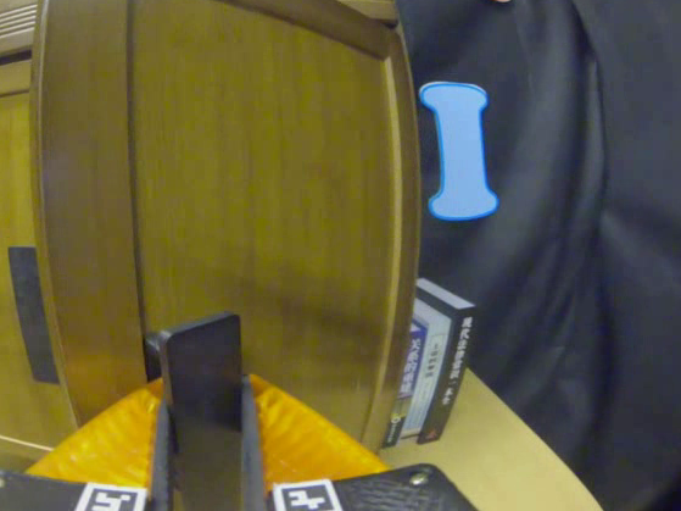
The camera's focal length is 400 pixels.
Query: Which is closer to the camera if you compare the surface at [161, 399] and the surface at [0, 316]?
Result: the surface at [161, 399]
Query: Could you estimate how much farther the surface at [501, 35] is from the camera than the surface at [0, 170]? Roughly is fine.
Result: 456 millimetres
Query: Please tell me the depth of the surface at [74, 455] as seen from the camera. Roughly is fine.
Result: 75 millimetres
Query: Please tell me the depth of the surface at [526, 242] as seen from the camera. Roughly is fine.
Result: 790 millimetres
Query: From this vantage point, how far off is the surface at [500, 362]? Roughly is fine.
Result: 868 millimetres
